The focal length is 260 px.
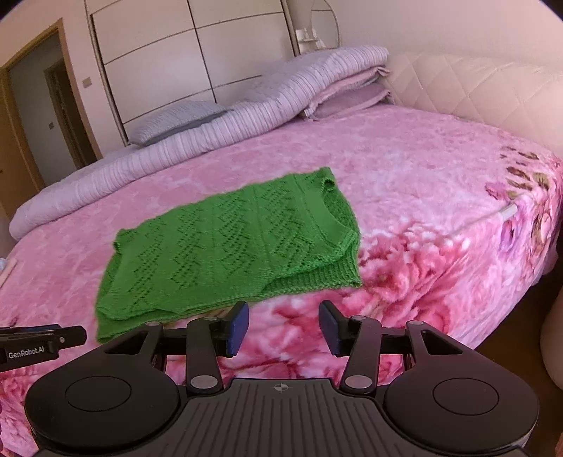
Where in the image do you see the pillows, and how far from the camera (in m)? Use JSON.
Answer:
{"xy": [176, 120], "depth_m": 0.898}

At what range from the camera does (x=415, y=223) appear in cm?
31.1

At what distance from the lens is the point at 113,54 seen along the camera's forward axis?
137.3 cm

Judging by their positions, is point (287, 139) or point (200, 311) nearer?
point (200, 311)

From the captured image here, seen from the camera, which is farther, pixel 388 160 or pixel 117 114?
pixel 117 114

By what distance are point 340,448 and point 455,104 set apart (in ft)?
3.32

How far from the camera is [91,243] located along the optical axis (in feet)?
1.81

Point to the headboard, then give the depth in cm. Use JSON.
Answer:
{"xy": [457, 84], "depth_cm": 61.5}

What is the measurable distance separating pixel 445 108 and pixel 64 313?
1201 millimetres

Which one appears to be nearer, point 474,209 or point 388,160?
point 474,209

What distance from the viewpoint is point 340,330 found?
0.306 feet

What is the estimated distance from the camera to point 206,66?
1.70 m

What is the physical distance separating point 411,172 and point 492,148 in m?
0.28

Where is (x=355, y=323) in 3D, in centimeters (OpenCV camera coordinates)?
(2.9, 2.9, 9.2)

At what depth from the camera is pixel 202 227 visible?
37.5 centimetres

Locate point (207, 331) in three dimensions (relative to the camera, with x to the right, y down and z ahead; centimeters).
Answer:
(-2.4, 2.9, 8.5)

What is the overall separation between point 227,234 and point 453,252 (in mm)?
292

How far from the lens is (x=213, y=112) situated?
952 millimetres

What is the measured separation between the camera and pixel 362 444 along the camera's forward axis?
0.04 m
